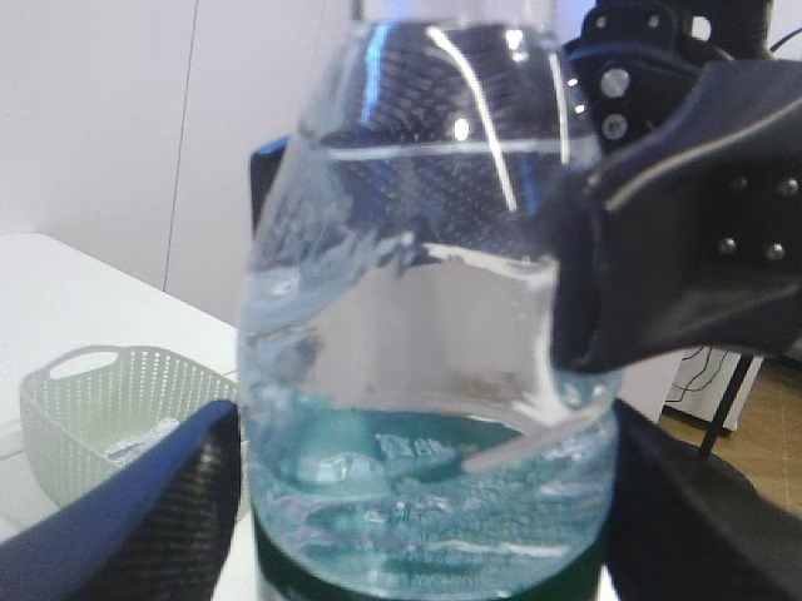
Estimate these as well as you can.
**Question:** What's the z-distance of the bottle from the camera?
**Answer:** About 0.089 meters from the camera.

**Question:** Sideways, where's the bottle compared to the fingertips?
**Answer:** Roughly 0.002 meters right.

